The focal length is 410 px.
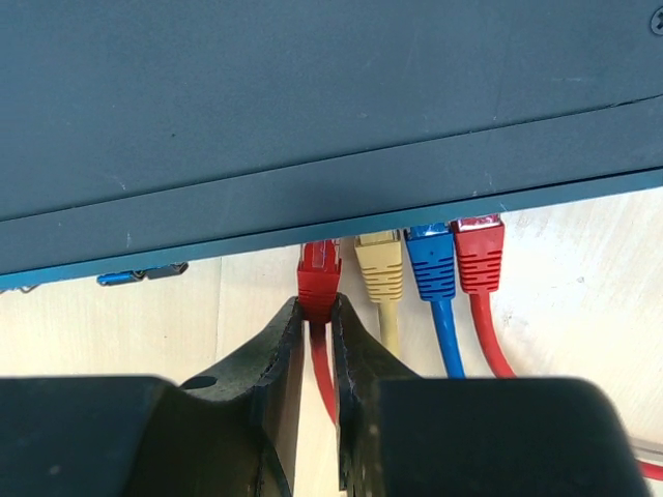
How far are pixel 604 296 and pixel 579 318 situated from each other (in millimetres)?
12

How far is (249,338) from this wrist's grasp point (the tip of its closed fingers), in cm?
4.1

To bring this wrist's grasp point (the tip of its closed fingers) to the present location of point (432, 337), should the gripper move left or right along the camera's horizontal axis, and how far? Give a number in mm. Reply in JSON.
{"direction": "right", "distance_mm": 45}

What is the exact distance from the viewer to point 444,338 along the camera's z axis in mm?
138

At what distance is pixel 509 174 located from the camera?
0.315ft

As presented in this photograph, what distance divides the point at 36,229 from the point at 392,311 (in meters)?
0.109

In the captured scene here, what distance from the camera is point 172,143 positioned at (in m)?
0.099

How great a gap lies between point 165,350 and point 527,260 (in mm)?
152

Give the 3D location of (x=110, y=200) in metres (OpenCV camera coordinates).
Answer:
(-0.059, -0.014, 0.108)

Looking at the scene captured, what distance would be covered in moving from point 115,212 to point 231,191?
0.033 meters

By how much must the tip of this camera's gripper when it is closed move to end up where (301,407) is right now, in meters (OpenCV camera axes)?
(-0.009, 0.051, 0.036)

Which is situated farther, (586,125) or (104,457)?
(586,125)

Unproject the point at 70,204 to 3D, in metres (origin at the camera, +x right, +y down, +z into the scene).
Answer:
(-0.070, -0.013, 0.109)

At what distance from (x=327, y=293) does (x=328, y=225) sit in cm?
3.3

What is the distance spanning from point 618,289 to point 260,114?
0.141 m

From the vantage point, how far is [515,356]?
164 millimetres

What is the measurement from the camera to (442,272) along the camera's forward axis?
12.6cm

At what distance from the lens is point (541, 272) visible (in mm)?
149

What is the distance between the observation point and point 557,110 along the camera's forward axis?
9.0cm

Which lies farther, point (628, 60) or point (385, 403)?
point (628, 60)

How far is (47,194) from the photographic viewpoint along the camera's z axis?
10.7 cm

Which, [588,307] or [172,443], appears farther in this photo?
[588,307]

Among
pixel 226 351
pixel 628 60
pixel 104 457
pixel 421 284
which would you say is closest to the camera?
pixel 104 457

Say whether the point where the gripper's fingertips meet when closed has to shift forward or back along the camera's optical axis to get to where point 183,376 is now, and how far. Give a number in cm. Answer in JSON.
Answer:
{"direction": "forward", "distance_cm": 3.3}

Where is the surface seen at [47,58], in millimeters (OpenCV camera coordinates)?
(-66, -44, 93)

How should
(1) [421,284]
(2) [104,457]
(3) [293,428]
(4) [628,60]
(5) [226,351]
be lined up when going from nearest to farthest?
(2) [104,457], (4) [628,60], (3) [293,428], (1) [421,284], (5) [226,351]

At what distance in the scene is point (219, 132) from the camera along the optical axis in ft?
0.320
